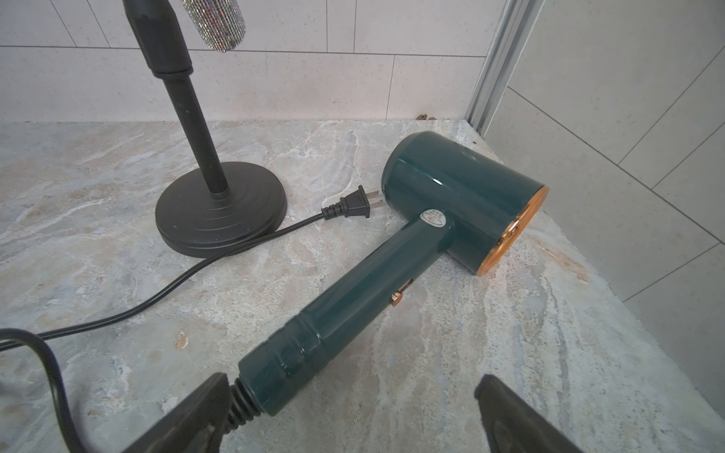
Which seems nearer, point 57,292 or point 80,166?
point 57,292

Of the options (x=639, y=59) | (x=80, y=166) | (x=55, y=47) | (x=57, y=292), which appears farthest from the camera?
(x=55, y=47)

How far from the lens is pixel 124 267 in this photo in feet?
0.668

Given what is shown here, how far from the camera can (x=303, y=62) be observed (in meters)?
0.360

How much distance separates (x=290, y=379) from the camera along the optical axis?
0.438ft

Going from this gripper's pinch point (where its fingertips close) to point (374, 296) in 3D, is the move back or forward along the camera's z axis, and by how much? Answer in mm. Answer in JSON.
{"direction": "forward", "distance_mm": 65}

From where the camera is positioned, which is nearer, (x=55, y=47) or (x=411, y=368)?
(x=411, y=368)

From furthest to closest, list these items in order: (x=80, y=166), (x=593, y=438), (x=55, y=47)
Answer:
(x=55, y=47) > (x=80, y=166) > (x=593, y=438)

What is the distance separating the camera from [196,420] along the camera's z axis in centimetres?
7.5

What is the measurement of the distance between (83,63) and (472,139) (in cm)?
52.7

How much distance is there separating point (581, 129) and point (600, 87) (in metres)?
0.037

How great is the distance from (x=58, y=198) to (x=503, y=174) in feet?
1.315

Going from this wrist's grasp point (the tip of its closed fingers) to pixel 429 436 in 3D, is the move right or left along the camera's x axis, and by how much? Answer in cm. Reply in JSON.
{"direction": "right", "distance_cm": 4.4}

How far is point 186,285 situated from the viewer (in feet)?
0.644

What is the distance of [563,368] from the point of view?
173 millimetres

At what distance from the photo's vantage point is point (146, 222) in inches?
9.23

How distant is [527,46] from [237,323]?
46.9 cm

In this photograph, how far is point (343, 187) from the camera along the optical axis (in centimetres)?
28.1

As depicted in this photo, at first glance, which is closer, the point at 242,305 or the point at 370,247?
the point at 242,305

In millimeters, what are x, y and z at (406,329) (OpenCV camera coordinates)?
(39, 60, 184)

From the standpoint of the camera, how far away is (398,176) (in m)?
0.218

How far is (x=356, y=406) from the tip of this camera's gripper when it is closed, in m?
0.071

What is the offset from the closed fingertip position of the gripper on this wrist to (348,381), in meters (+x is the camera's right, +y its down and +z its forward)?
(-0.002, 0.032, 0.065)

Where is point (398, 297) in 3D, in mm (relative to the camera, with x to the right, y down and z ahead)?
(31, 35, 168)

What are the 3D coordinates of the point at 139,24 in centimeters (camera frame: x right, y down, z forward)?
(-12.0, -11.4, 14.4)

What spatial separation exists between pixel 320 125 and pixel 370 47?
0.123m

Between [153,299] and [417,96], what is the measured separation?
1.395 feet
